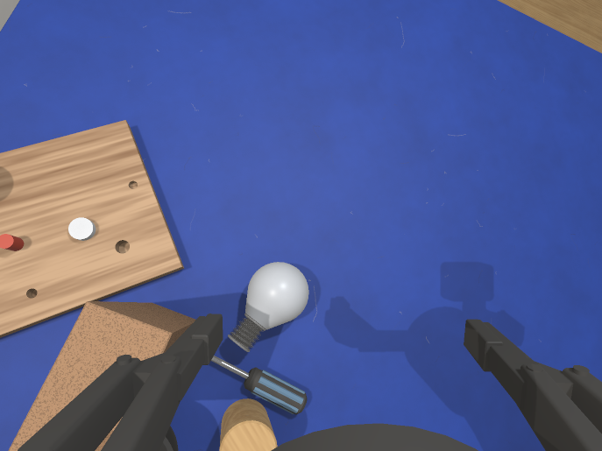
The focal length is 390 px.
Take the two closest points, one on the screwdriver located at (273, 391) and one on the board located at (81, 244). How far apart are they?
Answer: ~8.9 cm
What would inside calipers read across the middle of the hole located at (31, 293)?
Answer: ~0.8 cm
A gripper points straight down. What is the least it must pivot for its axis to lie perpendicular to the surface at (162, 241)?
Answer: ~0 degrees
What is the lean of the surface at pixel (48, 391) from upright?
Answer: ~90 degrees
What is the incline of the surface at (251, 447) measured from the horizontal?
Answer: ~0 degrees
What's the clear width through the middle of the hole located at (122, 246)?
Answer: ~1.3 cm
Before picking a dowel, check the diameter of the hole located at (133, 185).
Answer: ~0.8 cm
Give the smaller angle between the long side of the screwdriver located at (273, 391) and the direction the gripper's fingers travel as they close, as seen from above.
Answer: ~27 degrees
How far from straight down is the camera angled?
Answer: ~15 degrees
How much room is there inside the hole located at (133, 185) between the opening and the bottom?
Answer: ~0.6 cm
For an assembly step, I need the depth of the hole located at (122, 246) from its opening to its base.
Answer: ~1.3 cm
